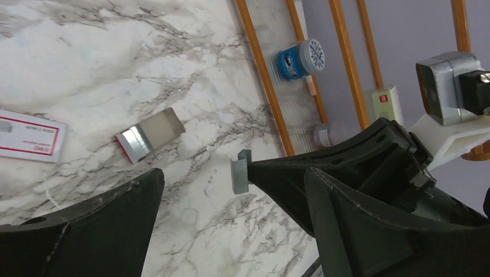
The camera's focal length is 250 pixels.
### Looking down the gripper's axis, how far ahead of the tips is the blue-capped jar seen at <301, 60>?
about 32.6 centimetres

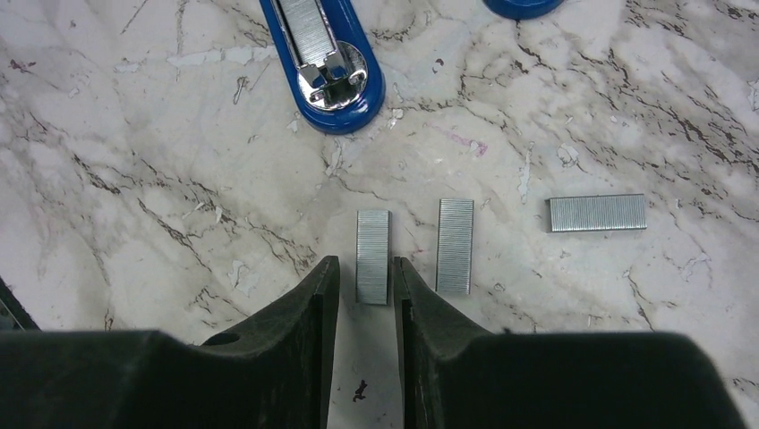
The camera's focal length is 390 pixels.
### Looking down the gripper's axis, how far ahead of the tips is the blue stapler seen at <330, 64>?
about 4.4 centimetres

